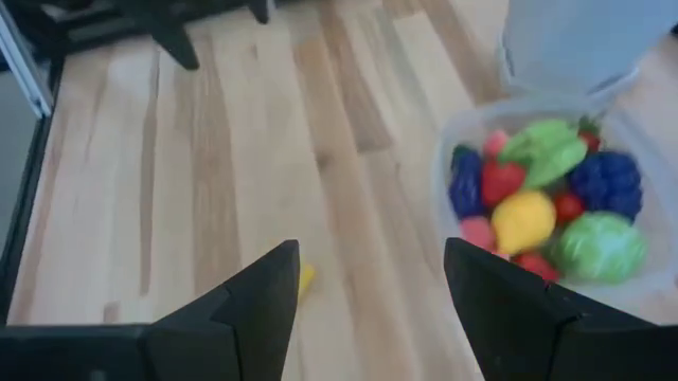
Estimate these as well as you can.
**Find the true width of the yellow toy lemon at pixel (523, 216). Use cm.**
Around 4.6 centimeters across.

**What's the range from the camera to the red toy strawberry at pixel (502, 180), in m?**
About 0.264 meters.

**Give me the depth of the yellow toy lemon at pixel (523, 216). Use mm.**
That's 252 millimeters.

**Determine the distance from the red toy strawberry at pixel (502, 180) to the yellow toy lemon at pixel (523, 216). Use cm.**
About 3.1 centimeters apart.

